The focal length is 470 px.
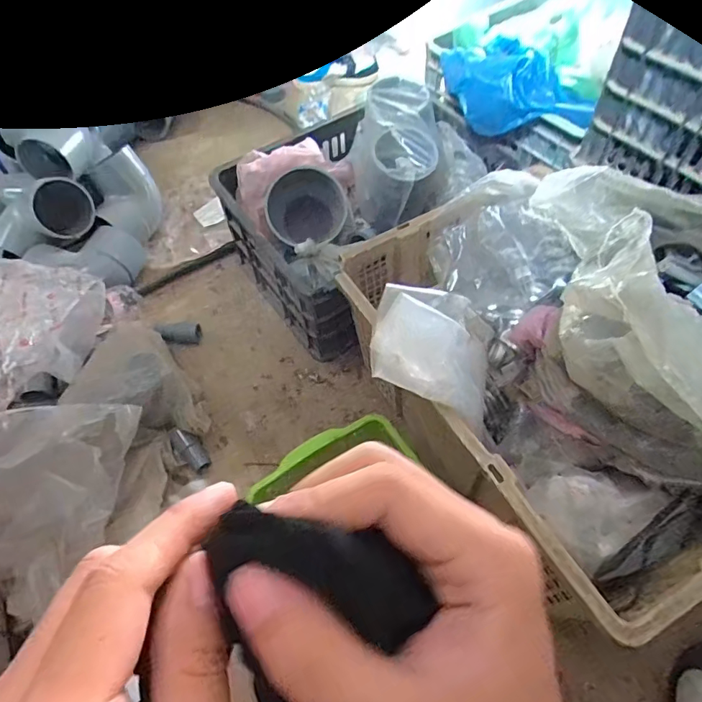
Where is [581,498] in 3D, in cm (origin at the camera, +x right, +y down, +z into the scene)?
(23.0, 14.8, 47.4)

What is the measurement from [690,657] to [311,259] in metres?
0.680

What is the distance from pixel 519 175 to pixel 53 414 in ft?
2.181

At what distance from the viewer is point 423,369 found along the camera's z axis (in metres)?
0.439

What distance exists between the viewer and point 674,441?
407 mm

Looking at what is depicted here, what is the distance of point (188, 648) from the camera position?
0.124m

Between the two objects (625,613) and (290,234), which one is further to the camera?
(290,234)

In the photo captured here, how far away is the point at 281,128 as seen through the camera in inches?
42.45

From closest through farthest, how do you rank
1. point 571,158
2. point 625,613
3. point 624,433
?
point 625,613
point 624,433
point 571,158

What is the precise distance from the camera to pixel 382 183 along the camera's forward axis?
2.289ft

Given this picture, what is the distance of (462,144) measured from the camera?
830 mm

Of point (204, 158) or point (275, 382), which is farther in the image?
point (204, 158)

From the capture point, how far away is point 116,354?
0.676 m

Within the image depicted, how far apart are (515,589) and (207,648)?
85 millimetres

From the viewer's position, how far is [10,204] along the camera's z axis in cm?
80.7

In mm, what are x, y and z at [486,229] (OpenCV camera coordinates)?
(174, -156, 610)

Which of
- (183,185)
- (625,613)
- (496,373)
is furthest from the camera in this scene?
(183,185)

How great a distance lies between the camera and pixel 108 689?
10.6 cm

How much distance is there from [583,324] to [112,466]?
1.775 ft

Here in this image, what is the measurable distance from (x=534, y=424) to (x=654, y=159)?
339mm

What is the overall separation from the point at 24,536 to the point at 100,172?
62.3 cm

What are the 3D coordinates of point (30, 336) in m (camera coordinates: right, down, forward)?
(-0.417, -0.019, 0.618)

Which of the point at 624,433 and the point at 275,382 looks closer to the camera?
the point at 624,433
